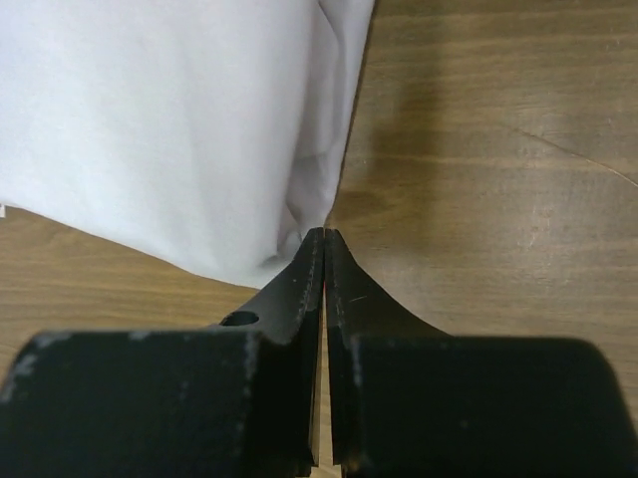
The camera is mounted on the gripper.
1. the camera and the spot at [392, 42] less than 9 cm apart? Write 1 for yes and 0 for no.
0
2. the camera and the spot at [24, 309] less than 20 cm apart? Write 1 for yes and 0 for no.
0
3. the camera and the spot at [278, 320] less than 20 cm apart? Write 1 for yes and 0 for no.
1
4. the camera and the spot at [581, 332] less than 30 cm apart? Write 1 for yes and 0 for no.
1
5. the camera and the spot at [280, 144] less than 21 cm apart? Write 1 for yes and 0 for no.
1
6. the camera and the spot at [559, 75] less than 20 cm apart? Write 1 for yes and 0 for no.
1
